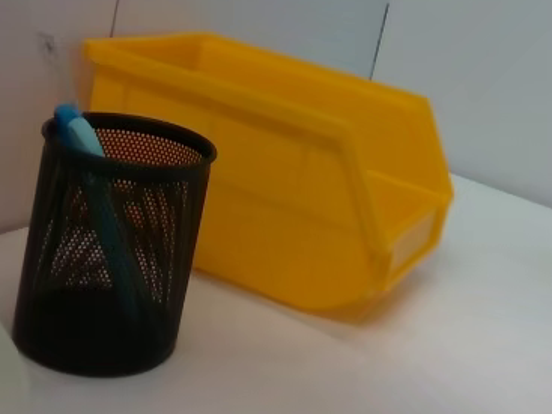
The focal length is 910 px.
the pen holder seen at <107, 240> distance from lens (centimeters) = 41.3
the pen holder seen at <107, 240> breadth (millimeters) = 77
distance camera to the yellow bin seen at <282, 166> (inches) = 20.5
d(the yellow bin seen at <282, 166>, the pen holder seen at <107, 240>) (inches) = 5.1
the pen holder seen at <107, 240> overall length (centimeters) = 12.9
